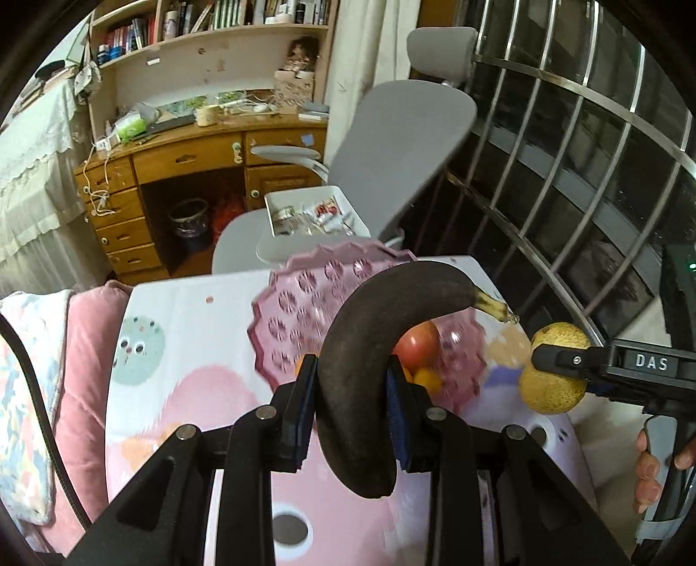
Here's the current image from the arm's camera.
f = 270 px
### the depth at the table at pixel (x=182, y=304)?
35 cm

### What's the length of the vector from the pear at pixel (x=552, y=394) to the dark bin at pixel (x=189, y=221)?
148 cm

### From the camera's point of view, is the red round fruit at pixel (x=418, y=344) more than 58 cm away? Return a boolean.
false

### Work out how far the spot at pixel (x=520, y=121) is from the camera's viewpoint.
41 cm

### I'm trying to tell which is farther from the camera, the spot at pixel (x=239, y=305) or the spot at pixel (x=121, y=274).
the spot at pixel (x=121, y=274)

